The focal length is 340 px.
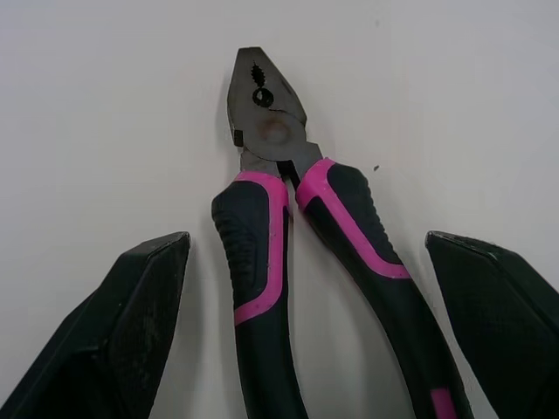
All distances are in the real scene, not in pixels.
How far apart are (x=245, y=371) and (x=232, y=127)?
0.251 ft

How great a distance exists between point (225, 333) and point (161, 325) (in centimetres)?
2.2

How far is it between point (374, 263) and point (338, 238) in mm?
12

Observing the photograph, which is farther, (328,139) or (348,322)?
(328,139)

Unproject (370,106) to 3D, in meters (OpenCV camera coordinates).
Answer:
(0.036, -0.042, 0.139)

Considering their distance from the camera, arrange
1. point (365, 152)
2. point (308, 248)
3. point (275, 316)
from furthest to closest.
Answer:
1. point (365, 152)
2. point (308, 248)
3. point (275, 316)

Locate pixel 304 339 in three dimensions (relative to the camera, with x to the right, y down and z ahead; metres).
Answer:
(0.006, 0.036, 0.094)

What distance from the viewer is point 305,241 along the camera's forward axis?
10.8cm

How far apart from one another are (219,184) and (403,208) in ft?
0.206

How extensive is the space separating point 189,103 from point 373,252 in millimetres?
91

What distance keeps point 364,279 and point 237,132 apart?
0.204 ft

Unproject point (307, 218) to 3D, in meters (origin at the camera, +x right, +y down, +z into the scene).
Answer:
(0.007, 0.003, 0.108)

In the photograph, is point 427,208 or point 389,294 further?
point 427,208

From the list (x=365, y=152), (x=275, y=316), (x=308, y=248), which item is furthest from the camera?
(x=365, y=152)

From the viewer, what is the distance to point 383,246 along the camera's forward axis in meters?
0.093

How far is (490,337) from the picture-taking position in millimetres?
73

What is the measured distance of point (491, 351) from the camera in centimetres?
7.3

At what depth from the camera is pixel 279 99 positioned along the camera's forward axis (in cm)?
11.9

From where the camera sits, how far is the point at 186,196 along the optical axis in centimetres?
11.4

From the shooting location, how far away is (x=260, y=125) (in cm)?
11.4

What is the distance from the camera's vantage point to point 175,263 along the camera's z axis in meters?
0.088

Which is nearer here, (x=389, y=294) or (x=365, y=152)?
(x=389, y=294)

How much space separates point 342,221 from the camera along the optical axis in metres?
0.096
